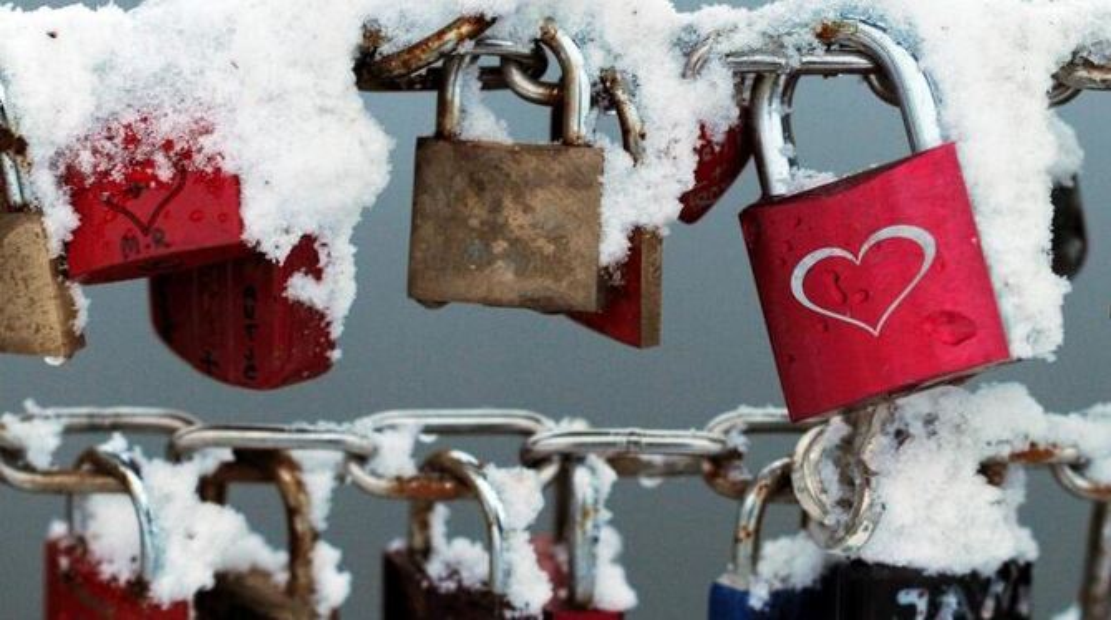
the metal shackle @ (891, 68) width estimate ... 3.4 cm
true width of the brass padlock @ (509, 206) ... 3.5 cm
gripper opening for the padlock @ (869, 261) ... 4.2 cm
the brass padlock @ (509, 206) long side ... 5.3 cm
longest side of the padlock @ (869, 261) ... 7.0 cm
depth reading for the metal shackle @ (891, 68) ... 48.5 cm
